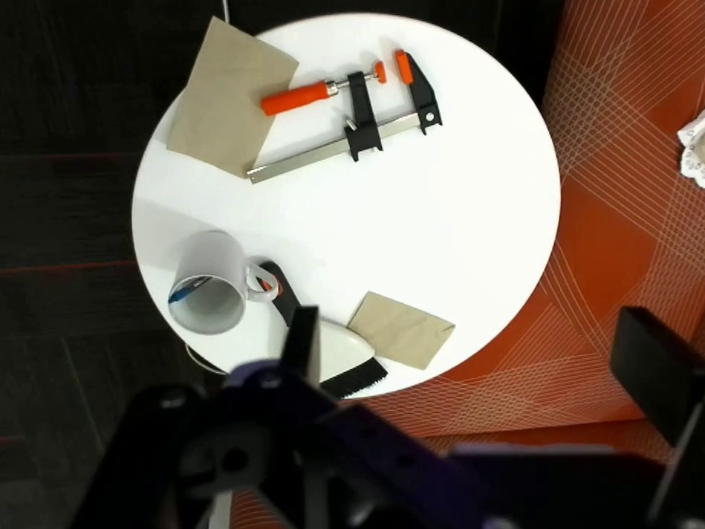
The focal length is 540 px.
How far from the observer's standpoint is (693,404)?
0.402 ft

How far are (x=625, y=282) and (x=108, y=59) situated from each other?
4.152 ft

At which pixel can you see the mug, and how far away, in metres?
(211, 252), 0.683 metres

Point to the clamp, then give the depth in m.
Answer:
(365, 119), 0.672 m

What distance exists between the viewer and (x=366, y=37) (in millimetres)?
635

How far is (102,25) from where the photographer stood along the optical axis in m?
1.206

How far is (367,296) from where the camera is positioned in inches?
32.75

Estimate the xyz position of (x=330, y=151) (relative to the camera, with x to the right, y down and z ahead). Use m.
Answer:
(-0.027, -0.143, 0.690)

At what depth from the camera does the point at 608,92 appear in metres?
0.996

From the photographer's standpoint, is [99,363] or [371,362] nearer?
[371,362]

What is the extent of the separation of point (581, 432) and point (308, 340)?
147.1 centimetres

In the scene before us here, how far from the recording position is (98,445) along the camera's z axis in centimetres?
183.0

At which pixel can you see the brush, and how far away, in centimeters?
(345, 350), 84.0 centimeters

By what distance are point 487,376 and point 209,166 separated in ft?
2.878

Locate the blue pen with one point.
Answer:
[189,288]

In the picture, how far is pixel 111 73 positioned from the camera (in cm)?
125.6

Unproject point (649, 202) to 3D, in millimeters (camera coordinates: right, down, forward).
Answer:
(616, -129, 1119)

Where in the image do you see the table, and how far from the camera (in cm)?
(454,233), 79.6 cm

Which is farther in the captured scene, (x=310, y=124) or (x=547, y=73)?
(x=547, y=73)

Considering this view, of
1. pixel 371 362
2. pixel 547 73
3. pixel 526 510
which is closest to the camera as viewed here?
pixel 526 510

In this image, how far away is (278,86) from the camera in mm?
650

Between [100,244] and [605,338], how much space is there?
1299 millimetres
